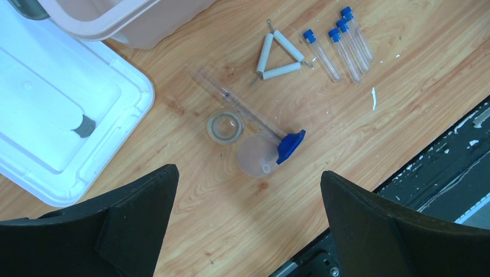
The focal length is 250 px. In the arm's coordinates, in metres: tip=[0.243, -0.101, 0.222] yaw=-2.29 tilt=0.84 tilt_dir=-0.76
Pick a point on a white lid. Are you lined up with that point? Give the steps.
White lid: at (58, 115)
Where the gripper would land if lowered vertically: (242, 148)
Error right in the picture ~ -0.253 m
Error up in the picture ~ 0.042 m
Picture right, in the arm's axes = (cos(yaw), sin(yaw)) = (cos(-2.29), sin(-2.29)) = (-0.659, -0.752)
Picture up, in the arm's axes = (-sin(yaw), cos(yaw)) = (0.752, -0.659)
Move = error right * picture right + error up * picture up = -0.253 * (-0.659, -0.752) + 0.042 * (0.752, -0.659) = (0.198, 0.163) m
New position = tip + move = (0.243, -0.101) + (0.198, 0.163) = (0.441, 0.062) m
Distance to move = sqrt(0.198**2 + 0.163**2) = 0.256 m
Lined up (within 0.02 m)? 0.256 >= 0.02, so no
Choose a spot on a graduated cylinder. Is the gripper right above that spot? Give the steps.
Graduated cylinder: at (231, 98)
Where the gripper would land if lowered vertically: (242, 148)
Error right in the picture ~ -0.017 m
Error up in the picture ~ 0.071 m
Picture right, in the arm's axes = (cos(yaw), sin(yaw)) = (cos(-2.29), sin(-2.29)) = (-0.659, -0.752)
Picture up, in the arm's axes = (-sin(yaw), cos(yaw)) = (0.752, -0.659)
Move = error right * picture right + error up * picture up = -0.017 * (-0.659, -0.752) + 0.071 * (0.752, -0.659) = (0.065, -0.034) m
New position = tip + move = (0.243, -0.101) + (0.065, -0.034) = (0.308, -0.135) m
Distance to move = sqrt(0.065**2 + (-0.034)**2) = 0.073 m
Lined up (within 0.02 m)? 0.073 >= 0.02, so no
